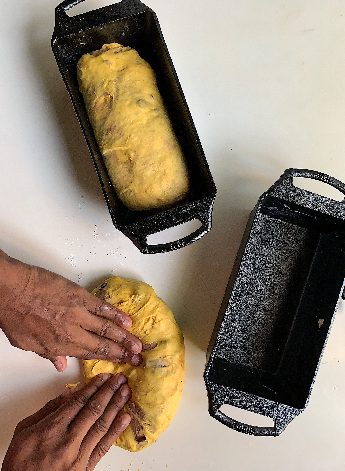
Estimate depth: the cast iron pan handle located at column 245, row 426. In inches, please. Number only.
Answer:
18.5
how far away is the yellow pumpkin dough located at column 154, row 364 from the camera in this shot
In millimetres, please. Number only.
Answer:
503
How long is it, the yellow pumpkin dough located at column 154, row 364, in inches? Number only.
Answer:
7.9
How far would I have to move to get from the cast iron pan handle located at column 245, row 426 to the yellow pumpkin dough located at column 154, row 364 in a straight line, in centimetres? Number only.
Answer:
12.7
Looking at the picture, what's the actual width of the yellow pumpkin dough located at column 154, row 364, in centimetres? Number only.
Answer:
12.7
